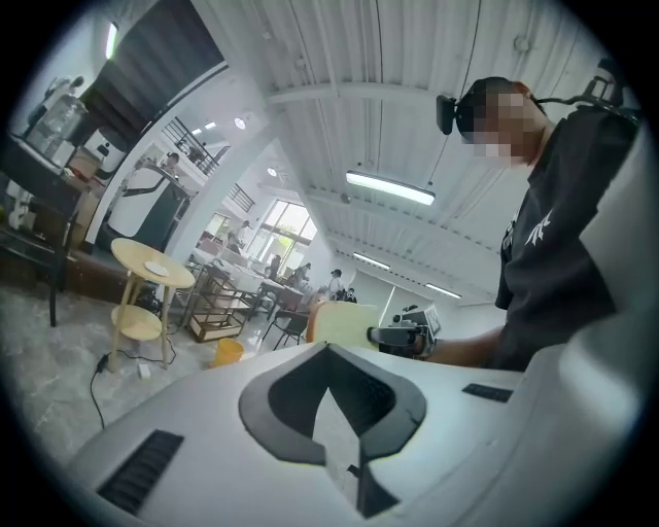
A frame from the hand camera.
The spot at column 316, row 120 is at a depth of five feet.
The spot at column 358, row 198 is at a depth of nine feet.
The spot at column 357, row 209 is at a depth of nine feet.
